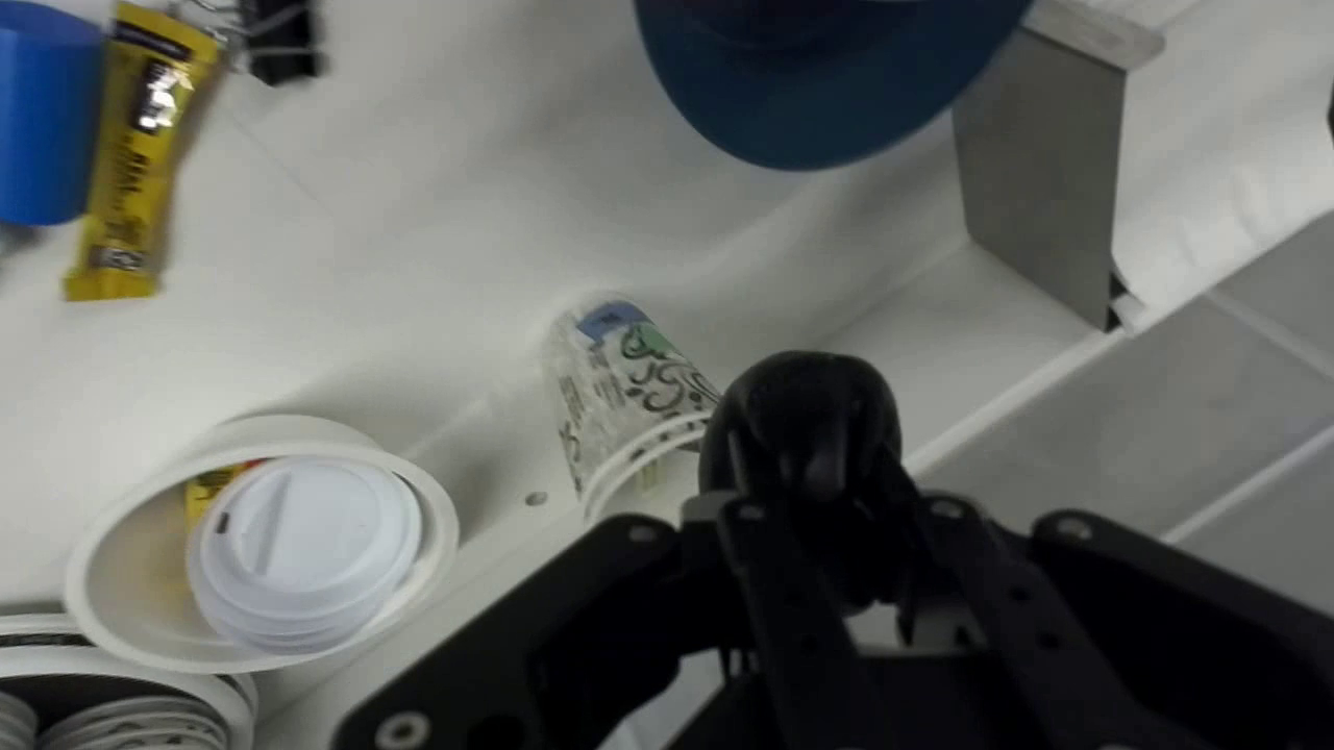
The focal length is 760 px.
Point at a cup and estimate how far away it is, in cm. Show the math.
Position in the image: (632, 392)
Edge pixels: (558, 427), (716, 389)
Size in the image = sqrt((716 - 558)^2 + (427 - 389)^2) = 163 px
Real size: about 7.4 cm
Depth = focal length * real size / size in the image = 760 * 7.4 / 163 = 34.5 cm
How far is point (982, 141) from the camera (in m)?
0.400
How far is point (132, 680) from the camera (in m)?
0.395
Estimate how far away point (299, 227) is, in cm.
30.6
